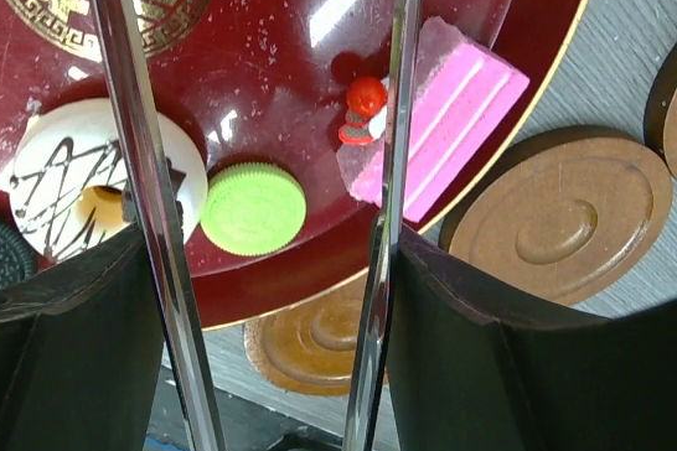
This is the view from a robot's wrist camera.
**Which vertical line of a 3x3 composition grid lies farther from the drizzled white donut near column 70, row 181: right or left?**
right

**With zero at the image's left edge, would a horizontal ruler reading at the green macaron near column 253, row 208 exceed one at the pink cake slice near column 455, row 113?**
no

**If the pink cake slice near column 455, row 113 should be pushed away from the drizzled white donut near column 70, row 181, do the fingers go on its left or right side in the camera image?**
left

